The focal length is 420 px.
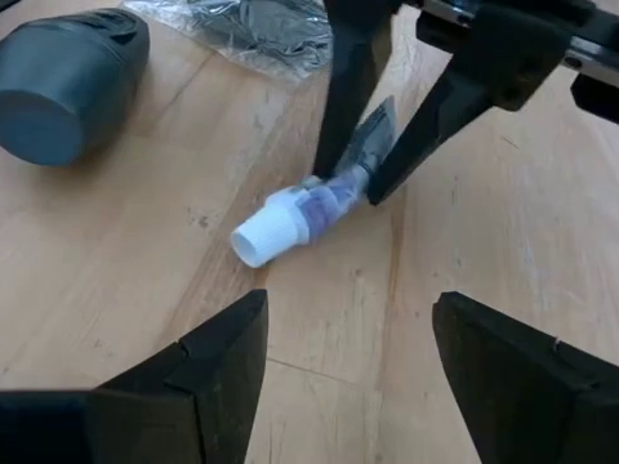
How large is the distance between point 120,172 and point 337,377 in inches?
4.57

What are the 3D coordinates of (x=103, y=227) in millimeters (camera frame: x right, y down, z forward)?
(-74, -2, 152)

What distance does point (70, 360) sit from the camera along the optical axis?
0.400 ft

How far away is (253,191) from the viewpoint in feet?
0.577

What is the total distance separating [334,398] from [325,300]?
0.034 meters

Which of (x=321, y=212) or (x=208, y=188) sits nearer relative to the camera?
(x=321, y=212)

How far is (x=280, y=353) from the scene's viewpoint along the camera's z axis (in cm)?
13.4

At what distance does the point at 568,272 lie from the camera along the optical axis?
17.9 centimetres

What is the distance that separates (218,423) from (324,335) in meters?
0.076

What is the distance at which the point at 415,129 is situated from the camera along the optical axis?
0.146 meters

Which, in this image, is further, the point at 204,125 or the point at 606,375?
the point at 204,125

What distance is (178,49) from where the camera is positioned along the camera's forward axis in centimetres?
23.1

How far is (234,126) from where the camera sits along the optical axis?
0.199m

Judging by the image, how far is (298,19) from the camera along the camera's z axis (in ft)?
0.841

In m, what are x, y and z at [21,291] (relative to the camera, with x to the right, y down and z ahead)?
(-0.091, 0.019, 0.132)

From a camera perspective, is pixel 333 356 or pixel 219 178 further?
pixel 219 178

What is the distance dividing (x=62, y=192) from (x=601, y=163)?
271 mm

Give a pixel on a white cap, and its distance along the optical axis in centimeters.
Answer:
(266, 237), 13.6 centimeters
